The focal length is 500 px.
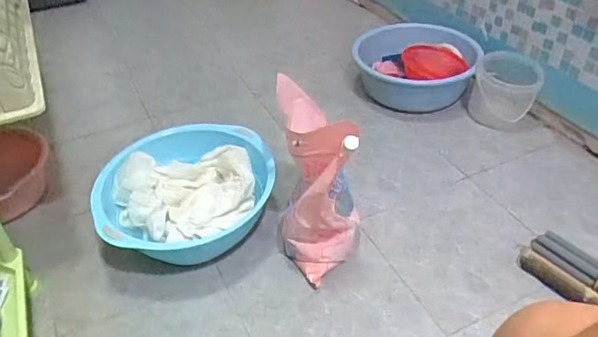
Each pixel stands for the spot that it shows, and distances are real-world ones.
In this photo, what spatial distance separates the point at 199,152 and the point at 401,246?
502 millimetres

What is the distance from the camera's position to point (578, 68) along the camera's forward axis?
3.770ft

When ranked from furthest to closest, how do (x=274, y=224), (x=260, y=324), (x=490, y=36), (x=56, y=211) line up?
(x=490, y=36) → (x=56, y=211) → (x=274, y=224) → (x=260, y=324)

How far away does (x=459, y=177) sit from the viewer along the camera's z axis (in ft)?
3.794

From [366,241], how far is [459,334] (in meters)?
0.251

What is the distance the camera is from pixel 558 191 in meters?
1.115

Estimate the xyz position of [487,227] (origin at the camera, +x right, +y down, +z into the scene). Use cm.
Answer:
(39.1, 12.2, 102.9)

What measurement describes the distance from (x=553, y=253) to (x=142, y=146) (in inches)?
34.65

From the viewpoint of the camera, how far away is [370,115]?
1391 millimetres

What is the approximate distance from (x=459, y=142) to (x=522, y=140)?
0.515 feet

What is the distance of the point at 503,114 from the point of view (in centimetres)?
126.4

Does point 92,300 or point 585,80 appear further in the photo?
point 585,80

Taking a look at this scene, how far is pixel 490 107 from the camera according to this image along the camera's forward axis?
1263 millimetres

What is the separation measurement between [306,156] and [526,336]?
53.7 centimetres

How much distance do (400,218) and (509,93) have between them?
1.525 ft

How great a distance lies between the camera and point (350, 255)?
0.986m

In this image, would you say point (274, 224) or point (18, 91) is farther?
point (274, 224)

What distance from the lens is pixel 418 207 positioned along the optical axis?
1.088m

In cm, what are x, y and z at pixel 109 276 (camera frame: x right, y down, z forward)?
(-37.3, 21.3, 97.9)

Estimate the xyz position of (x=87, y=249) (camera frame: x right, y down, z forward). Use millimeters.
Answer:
(-443, 170, 1038)

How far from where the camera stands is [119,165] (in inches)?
39.90

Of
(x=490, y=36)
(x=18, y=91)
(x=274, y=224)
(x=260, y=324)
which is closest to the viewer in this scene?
(x=18, y=91)
